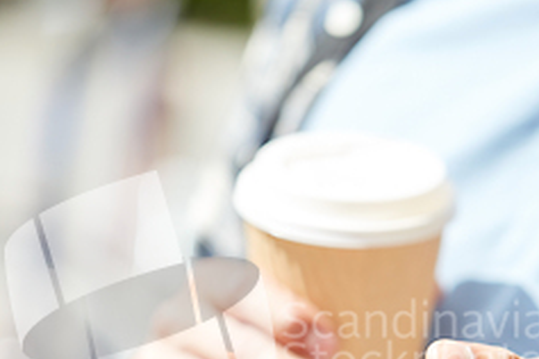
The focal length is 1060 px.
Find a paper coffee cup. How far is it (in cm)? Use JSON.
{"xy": [353, 248], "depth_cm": 42.7}
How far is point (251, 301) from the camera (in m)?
0.427
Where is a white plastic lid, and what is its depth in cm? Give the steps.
Position in the image: (344, 191)
Endpoints: (235, 187), (453, 196)
Size in pixels = sqrt((453 - 235)^2 + (196 - 187)^2) = 218 px
Actual size ≈ 9.2 cm
Distance = focal length * actual size / size in pixels = 1060 * 9.2 / 218 = 44.7 cm
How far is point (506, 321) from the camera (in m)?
0.491
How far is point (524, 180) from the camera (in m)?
0.539
